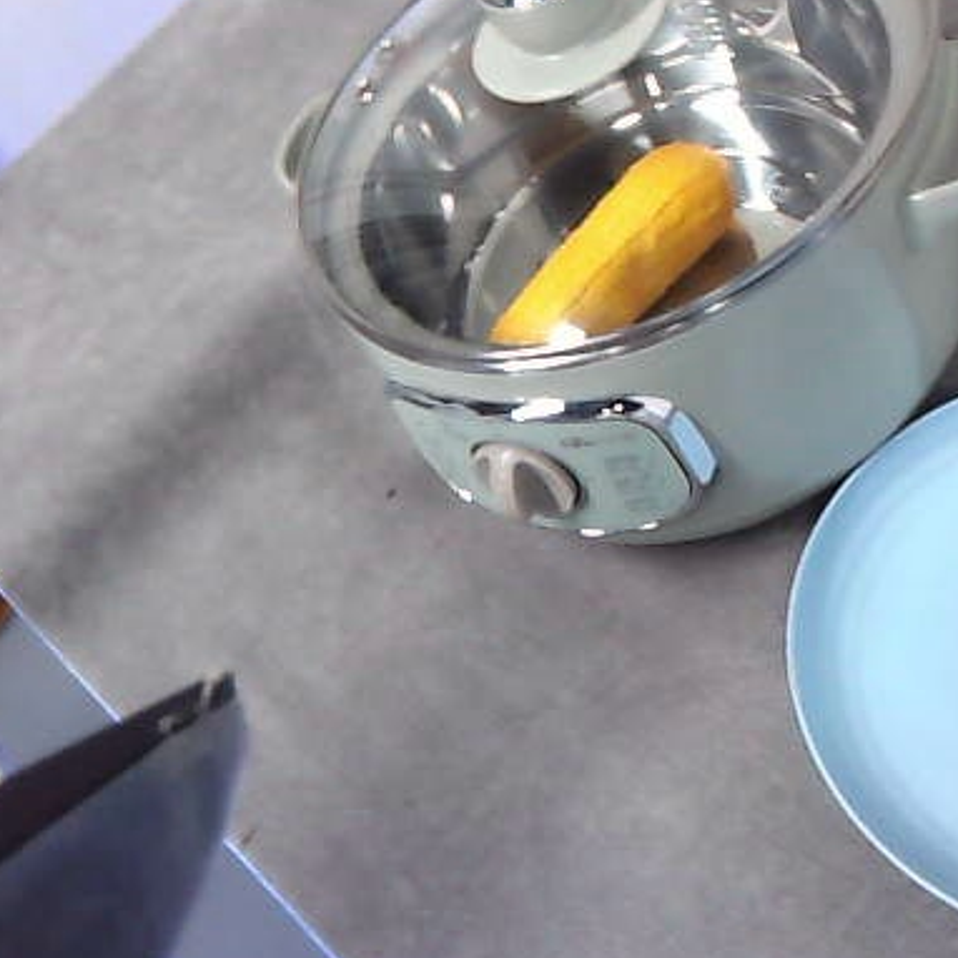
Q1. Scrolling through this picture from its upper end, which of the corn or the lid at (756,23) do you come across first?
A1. The lid

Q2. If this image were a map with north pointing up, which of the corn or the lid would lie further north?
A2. The lid

